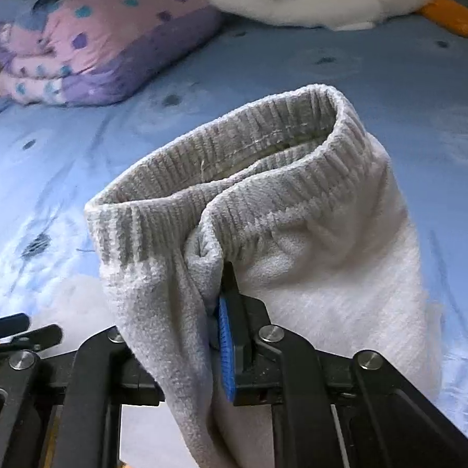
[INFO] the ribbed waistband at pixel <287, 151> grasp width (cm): 4
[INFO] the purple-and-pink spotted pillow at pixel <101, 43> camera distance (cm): 63
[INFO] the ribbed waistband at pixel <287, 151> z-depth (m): 0.12
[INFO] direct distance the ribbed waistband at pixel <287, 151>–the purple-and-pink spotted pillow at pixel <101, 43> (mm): 638
